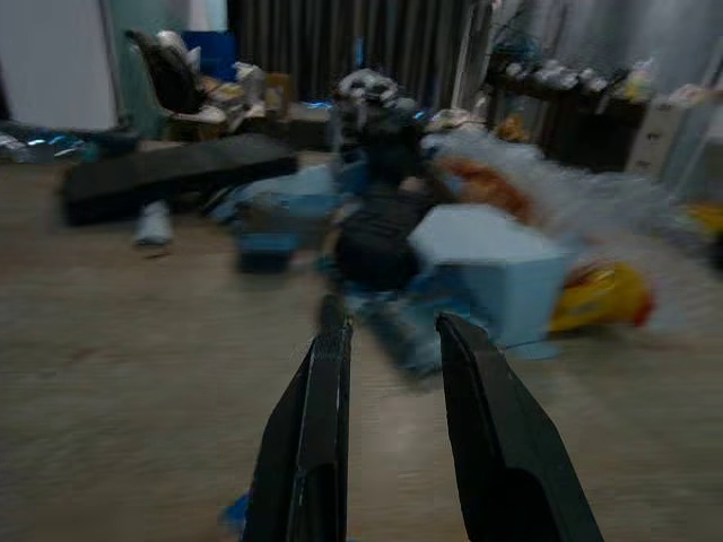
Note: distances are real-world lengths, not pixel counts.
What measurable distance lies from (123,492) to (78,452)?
0.032 m

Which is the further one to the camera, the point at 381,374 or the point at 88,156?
the point at 88,156

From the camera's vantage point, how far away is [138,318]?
28.8 cm

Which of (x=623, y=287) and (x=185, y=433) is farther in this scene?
(x=623, y=287)

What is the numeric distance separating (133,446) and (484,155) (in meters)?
0.457

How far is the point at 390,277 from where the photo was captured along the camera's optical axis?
340 mm

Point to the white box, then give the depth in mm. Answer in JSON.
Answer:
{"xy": [496, 271], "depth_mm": 292}

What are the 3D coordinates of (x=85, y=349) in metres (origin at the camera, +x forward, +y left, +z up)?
(0.258, 0.156, -0.047)

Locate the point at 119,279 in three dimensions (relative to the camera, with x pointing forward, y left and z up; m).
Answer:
(0.329, 0.175, -0.010)

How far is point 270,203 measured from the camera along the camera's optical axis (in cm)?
40.3

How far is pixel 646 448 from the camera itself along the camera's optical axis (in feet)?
0.760

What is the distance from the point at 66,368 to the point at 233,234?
197mm

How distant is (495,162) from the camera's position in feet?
1.637

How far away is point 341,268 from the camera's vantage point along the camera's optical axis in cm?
35.8

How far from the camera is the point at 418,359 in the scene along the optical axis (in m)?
0.276

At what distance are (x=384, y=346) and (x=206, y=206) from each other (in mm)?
273

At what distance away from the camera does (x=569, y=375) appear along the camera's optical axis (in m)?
0.278

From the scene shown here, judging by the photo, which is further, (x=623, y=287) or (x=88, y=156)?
(x=88, y=156)
